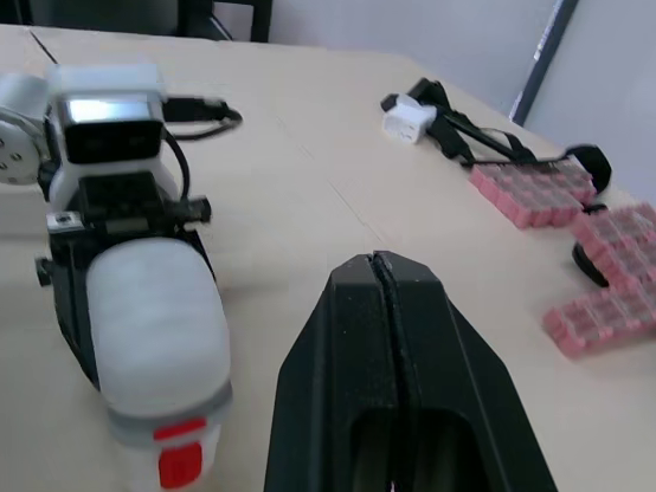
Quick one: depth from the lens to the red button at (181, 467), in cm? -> Around 17.8 cm
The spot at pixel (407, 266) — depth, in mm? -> Around 83 mm
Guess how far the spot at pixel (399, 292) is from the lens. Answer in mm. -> Around 73 mm
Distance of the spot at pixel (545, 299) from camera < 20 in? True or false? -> True
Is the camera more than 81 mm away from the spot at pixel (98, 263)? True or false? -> True
